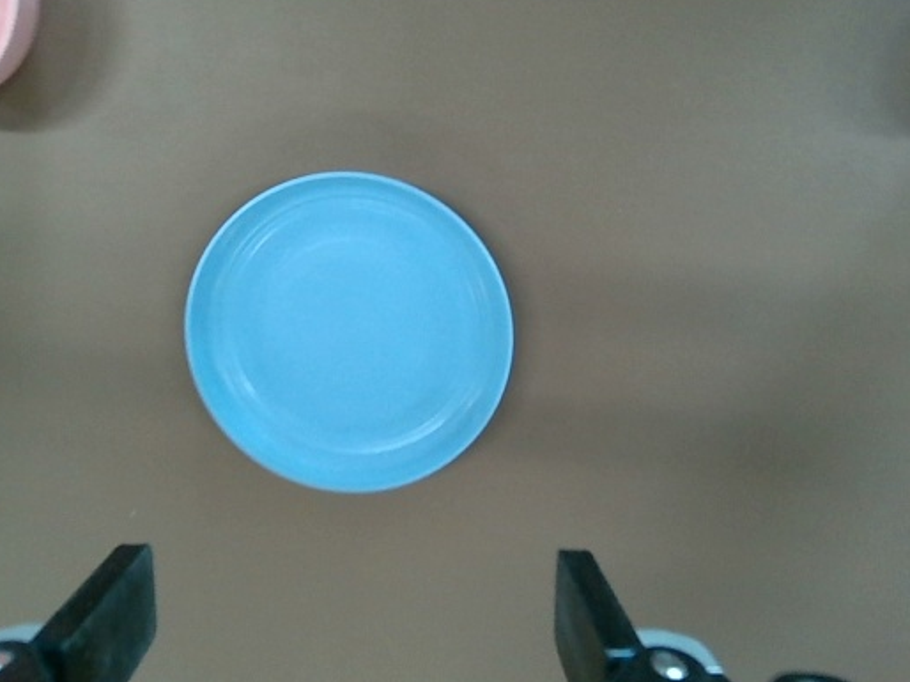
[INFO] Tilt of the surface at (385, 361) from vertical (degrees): 89
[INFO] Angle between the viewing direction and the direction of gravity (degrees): 15
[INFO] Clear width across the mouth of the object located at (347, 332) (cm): 19
